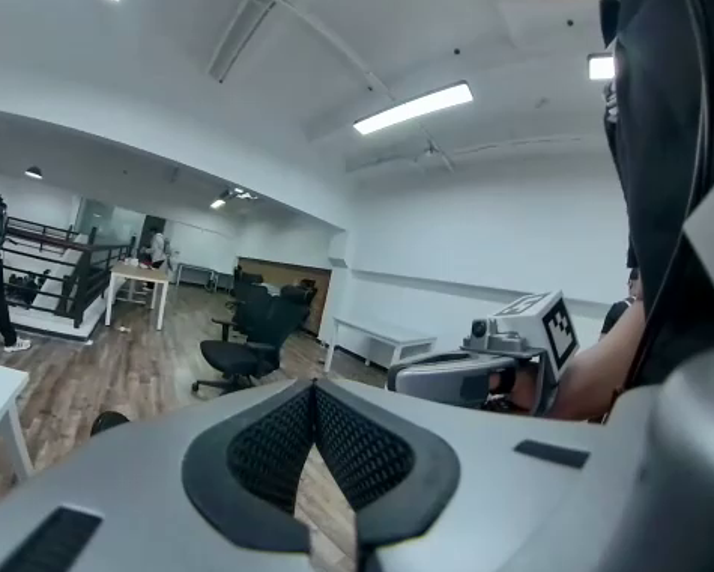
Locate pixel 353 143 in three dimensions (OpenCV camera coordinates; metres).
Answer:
(0.020, -2.186, 3.145)

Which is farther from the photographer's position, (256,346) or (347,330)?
(347,330)

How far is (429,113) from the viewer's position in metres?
2.28

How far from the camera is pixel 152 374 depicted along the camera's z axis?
58.01 inches

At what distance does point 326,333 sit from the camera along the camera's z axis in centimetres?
415.7

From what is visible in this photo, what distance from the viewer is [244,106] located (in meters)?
2.24

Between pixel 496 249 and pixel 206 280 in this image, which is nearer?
pixel 496 249

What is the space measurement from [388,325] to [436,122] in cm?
272.0

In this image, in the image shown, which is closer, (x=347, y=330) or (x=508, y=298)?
(x=508, y=298)

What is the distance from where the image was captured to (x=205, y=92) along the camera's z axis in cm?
181.0

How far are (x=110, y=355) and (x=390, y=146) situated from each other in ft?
14.32

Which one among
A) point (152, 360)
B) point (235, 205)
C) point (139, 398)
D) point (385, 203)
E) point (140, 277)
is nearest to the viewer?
point (139, 398)

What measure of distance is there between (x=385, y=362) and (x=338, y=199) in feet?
9.15

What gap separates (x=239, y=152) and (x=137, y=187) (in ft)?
12.13

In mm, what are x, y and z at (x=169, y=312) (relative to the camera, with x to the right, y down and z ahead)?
(-3329, 533, 3198)

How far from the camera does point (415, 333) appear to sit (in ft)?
9.83

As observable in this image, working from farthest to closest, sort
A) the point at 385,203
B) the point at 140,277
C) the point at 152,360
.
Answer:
the point at 385,203 > the point at 140,277 > the point at 152,360

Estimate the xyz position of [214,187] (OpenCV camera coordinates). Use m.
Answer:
(-3.315, -2.351, 4.371)

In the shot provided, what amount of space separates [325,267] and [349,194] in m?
1.48

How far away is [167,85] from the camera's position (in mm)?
1448

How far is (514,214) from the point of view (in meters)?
2.49

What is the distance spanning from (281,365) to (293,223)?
3597mm

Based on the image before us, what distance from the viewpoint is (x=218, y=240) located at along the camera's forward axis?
4.71 metres
